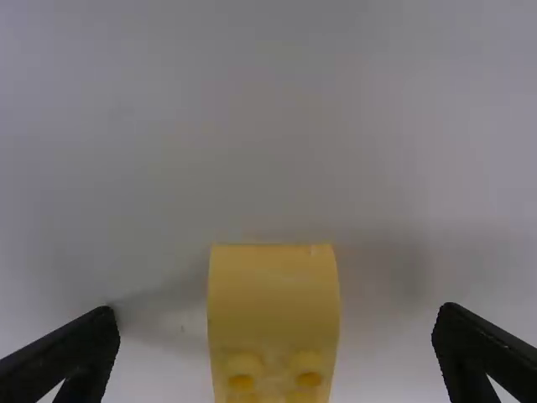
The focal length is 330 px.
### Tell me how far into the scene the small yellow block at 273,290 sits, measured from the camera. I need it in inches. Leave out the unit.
3.1

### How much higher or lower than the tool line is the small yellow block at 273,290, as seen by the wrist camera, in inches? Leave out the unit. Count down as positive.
-0.7

